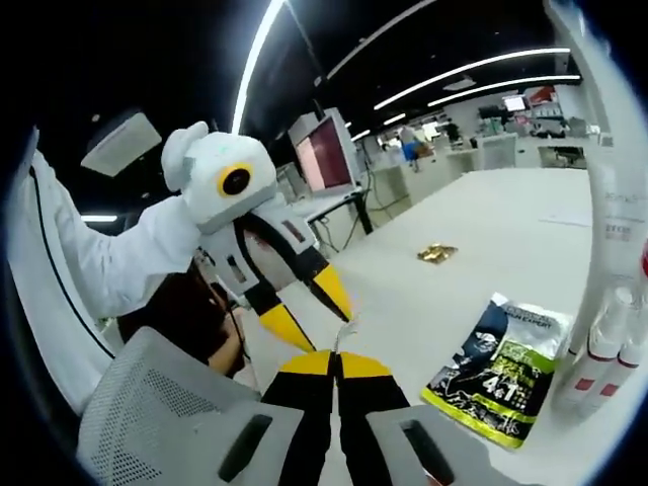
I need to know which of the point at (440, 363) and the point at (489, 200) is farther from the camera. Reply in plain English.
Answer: The point at (489, 200), by depth.
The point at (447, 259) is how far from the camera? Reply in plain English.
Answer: About 34.9 cm.
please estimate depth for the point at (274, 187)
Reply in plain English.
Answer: Roughly 17.4 cm.
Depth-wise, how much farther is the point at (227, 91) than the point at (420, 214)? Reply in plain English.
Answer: About 121.9 cm.
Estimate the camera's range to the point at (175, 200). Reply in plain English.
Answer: Depth: 18.6 cm.
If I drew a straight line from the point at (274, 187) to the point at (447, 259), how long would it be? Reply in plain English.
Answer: Roughly 31.4 cm in a straight line.
